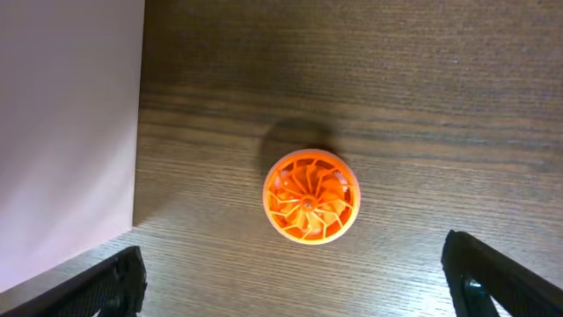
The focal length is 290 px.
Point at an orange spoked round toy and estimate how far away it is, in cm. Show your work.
Position in the image: (311, 186)
Edge pixels: (277, 162), (345, 231)
Size in pixels = sqrt((345 - 277)**2 + (231 - 162)**2) = 97 px
Actual size ~ 5.1 cm
Distance = focal length * actual size / size in pixels = 290 * 5.1 / 97 = 15.2 cm
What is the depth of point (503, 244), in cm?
15.9
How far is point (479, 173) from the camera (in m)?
0.158
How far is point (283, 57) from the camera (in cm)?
17.4
